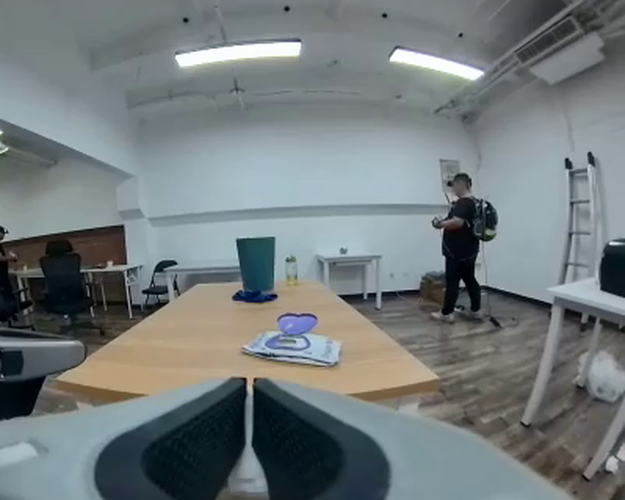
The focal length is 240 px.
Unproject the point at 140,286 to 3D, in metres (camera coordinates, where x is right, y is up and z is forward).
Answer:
(-2.555, -0.540, 2.896)

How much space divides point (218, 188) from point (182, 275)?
1393 mm

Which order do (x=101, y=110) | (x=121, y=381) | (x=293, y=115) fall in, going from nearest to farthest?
(x=121, y=381)
(x=101, y=110)
(x=293, y=115)

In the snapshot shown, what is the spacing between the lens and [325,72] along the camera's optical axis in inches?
115.57

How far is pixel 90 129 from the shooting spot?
172.8 centimetres

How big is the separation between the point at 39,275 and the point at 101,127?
102.37 inches

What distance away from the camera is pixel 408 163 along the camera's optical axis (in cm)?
371.5

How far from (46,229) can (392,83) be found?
6.177 m

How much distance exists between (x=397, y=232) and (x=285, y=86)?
2697 mm

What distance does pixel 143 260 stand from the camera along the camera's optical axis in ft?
9.522

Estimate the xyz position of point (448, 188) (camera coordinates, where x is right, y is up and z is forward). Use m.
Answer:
(2.333, 1.023, 3.890)

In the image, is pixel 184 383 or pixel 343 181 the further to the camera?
pixel 343 181

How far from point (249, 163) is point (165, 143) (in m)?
1.359

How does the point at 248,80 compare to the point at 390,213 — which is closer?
the point at 248,80

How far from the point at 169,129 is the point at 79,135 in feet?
4.955

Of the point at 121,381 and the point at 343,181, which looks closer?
the point at 121,381

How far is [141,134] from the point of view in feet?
9.285

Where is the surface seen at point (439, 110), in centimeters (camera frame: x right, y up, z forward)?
(224.1, 232.6, 366.8)

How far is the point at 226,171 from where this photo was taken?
10.351 ft

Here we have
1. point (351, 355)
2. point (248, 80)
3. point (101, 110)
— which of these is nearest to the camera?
point (351, 355)

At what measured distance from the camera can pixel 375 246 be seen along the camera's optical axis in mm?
3736

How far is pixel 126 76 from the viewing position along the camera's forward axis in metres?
1.981

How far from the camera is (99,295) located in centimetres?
273.8
